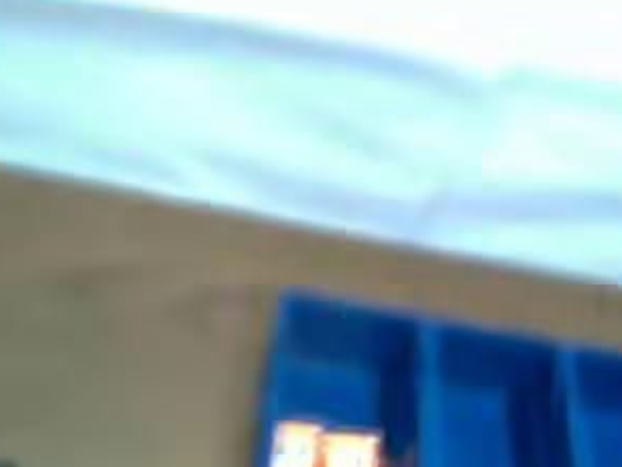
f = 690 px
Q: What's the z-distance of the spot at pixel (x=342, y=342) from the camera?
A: Approx. 459 mm.
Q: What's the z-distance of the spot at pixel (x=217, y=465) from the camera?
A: Approx. 430 mm.
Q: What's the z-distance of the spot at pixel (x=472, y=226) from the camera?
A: Approx. 539 mm.
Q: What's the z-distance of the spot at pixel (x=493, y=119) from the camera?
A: Approx. 447 mm.
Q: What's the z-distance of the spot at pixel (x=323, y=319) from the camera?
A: Approx. 439 mm.
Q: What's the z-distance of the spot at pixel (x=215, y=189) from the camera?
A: Approx. 528 mm.
